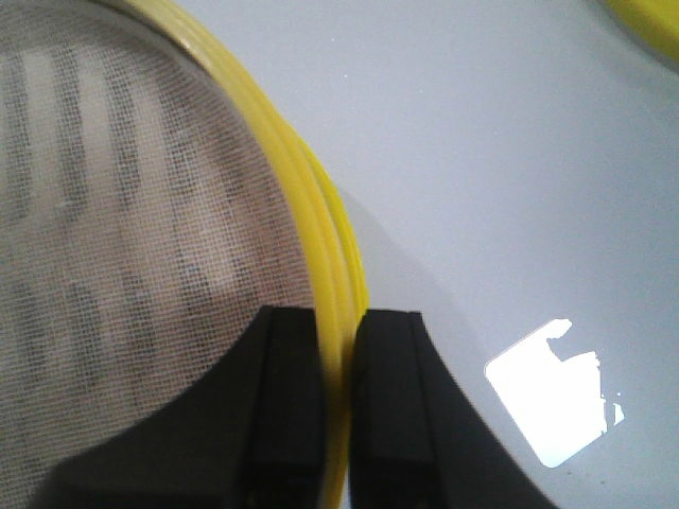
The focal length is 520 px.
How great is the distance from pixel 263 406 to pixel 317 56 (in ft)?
0.702

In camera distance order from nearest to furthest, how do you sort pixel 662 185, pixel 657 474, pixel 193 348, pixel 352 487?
pixel 352 487
pixel 193 348
pixel 657 474
pixel 662 185

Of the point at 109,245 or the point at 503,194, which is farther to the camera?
the point at 503,194

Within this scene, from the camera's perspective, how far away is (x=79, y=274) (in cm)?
17.0

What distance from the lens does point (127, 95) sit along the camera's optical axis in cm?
16.3

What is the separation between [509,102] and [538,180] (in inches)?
1.65

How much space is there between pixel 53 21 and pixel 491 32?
0.651 feet

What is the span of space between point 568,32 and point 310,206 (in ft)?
0.725

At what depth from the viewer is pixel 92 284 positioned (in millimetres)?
169

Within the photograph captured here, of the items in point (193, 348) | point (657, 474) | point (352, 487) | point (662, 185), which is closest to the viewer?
point (352, 487)

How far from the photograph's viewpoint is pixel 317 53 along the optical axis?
0.262 m

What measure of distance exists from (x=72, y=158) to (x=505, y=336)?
19.3 cm

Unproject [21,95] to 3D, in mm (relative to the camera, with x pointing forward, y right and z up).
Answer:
(172, -105, 44)

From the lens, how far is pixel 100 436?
0.161m

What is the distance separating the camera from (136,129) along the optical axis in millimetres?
164

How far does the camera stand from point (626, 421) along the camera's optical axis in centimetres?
23.7

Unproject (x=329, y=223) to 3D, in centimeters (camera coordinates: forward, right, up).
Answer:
(11.0, -0.2, 0.2)

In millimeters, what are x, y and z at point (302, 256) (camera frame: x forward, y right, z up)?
(147, -11, -7)

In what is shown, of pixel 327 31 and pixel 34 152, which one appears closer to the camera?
pixel 34 152

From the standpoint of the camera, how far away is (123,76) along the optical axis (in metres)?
0.162

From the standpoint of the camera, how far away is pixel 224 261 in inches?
6.17

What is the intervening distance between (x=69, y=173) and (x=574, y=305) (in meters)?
0.218

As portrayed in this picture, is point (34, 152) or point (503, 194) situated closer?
point (34, 152)
